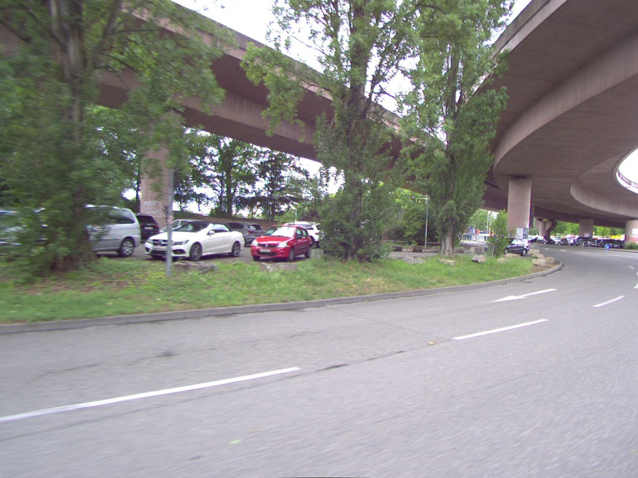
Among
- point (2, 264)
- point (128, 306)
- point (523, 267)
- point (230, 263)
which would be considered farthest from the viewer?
point (523, 267)

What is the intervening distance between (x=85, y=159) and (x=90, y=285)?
2507mm

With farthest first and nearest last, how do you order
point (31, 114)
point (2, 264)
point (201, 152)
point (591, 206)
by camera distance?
point (591, 206) → point (201, 152) → point (2, 264) → point (31, 114)

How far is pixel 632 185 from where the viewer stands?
51215mm

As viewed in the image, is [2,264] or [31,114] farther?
[2,264]

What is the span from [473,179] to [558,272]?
5785mm

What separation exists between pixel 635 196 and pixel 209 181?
59.2m

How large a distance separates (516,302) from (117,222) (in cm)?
1275

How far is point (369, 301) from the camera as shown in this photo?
9320 millimetres

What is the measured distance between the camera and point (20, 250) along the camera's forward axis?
846 cm

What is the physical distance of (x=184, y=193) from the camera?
120 ft

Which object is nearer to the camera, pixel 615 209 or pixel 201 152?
pixel 201 152

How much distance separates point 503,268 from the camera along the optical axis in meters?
17.2

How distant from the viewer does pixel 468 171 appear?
20.4 metres

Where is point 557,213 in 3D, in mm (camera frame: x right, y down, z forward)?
(47130, -4865, 76870)

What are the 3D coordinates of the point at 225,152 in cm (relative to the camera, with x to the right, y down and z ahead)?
(-887, -792, 3747)

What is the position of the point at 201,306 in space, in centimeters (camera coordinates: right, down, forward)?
(-234, 129, 790)

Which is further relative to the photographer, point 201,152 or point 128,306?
point 201,152

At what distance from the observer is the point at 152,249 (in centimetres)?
1341

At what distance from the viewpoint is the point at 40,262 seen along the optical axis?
9.02 meters

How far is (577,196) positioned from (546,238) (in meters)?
22.1

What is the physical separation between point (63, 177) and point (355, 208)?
909 cm

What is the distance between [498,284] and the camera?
43.8ft
